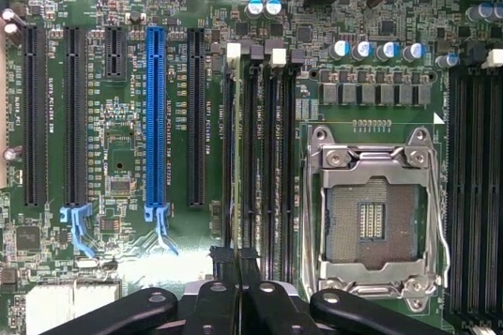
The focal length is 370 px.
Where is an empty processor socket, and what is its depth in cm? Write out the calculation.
Pixel: (371, 218)
Opposite edges: (302, 216), (441, 220)
Size in pixels = sqrt((441 - 302)^2 + (220 - 216)^2) = 139 px
True size: about 7.8 cm
Depth = focal length * true size / size in pixels = 370 * 7.8 / 139 = 20.8 cm
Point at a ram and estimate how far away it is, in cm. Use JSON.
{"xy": [236, 149], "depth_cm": 18.8}
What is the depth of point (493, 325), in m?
0.198
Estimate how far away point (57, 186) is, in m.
0.193
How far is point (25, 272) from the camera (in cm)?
19.3
